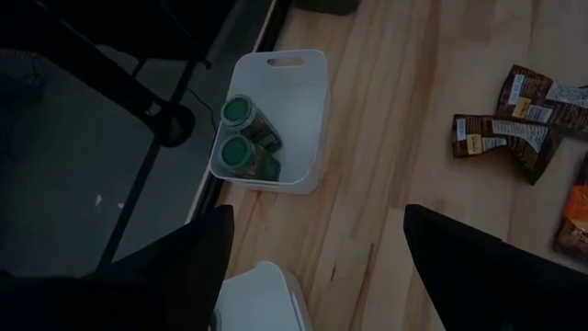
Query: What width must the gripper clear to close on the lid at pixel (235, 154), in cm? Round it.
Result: around 4 centimeters
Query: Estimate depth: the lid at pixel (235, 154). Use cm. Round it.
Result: around 35 centimeters
